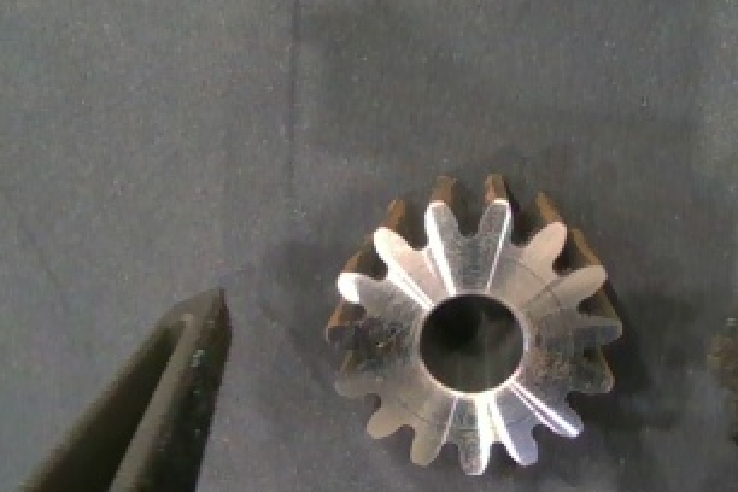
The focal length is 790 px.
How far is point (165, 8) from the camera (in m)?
0.12
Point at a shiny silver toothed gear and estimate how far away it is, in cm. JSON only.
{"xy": [541, 276], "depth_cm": 11.0}
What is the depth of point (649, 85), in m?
0.12
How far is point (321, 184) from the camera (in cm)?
13.0
